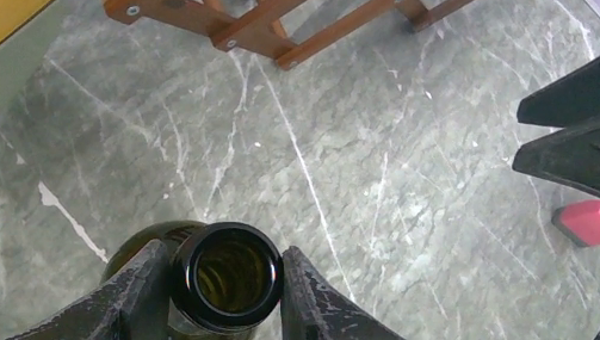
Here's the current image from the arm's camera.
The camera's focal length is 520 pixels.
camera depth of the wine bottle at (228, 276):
5.4 inches
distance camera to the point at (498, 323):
18.9 inches
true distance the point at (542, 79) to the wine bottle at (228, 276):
21.4 inches
